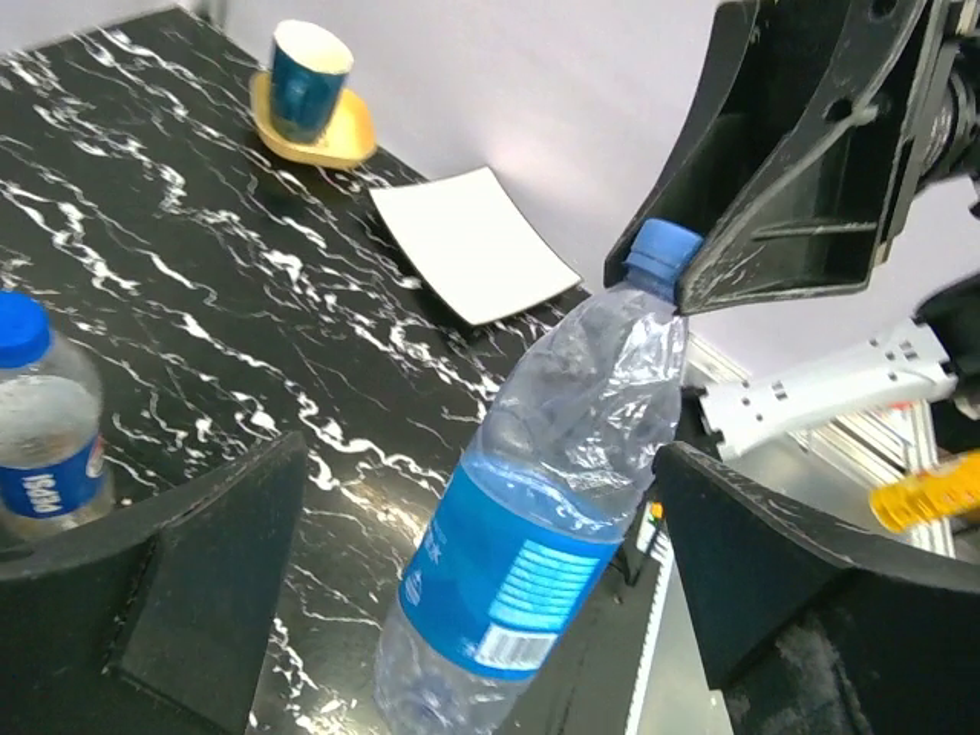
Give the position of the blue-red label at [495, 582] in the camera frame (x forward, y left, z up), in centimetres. (20.5, -0.1, -7.2)
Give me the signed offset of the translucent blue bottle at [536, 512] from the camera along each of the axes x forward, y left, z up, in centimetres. (20.3, -1.5, -4.7)
